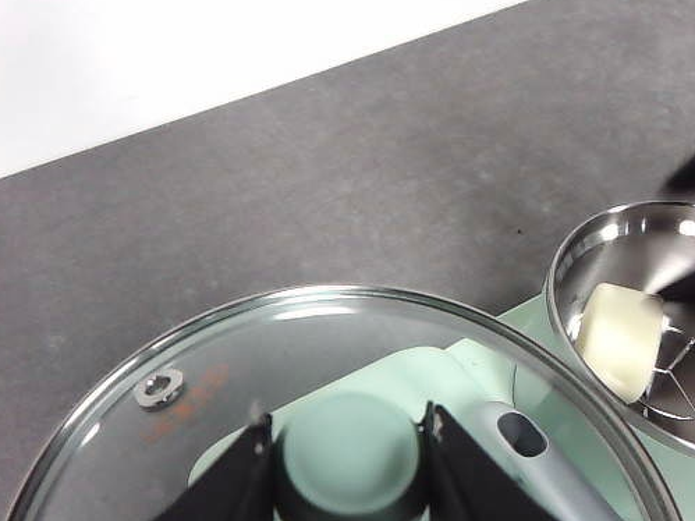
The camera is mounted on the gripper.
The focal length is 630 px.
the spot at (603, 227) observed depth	344mm
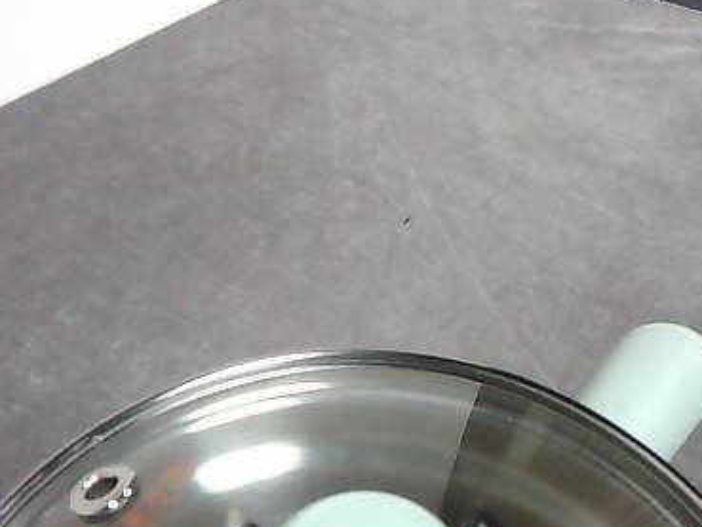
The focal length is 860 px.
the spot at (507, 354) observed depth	411mm
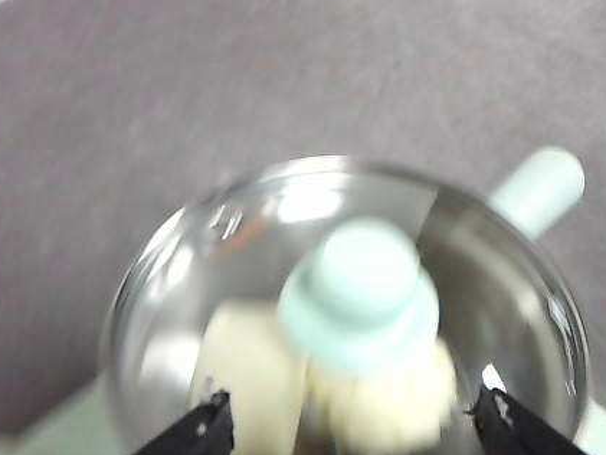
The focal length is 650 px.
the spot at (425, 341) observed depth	197mm
